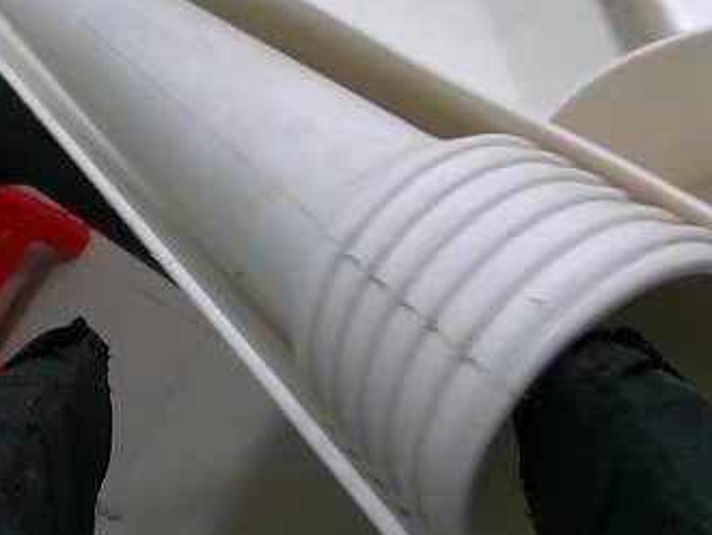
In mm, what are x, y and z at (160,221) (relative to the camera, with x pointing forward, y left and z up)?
(143, 33, 8)

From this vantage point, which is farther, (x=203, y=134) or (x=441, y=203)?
(x=203, y=134)

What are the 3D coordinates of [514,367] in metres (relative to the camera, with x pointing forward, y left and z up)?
(0.083, -0.014, -0.009)

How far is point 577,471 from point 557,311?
0.047 feet

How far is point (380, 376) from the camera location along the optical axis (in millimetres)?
92

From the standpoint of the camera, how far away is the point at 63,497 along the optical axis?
78mm

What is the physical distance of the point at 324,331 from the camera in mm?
99

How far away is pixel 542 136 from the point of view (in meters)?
0.107

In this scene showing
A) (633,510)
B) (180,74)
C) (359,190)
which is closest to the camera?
(633,510)

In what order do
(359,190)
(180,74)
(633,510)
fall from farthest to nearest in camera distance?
(180,74)
(359,190)
(633,510)

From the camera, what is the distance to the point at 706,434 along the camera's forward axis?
0.251 feet

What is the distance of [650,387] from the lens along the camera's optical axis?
0.080 metres

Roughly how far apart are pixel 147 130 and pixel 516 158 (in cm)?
7.7

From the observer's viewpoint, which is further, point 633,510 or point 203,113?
point 203,113

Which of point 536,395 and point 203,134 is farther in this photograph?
point 203,134

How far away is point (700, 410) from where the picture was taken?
7.9 cm

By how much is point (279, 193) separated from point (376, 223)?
0.025 meters

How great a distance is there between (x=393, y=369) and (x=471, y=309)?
0.42 inches

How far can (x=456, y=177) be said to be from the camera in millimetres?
95

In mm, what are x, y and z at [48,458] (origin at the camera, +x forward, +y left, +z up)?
(74, 27, -17)

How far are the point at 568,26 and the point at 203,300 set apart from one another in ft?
0.245

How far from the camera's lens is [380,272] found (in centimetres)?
9.3

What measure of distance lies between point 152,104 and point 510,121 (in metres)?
0.067
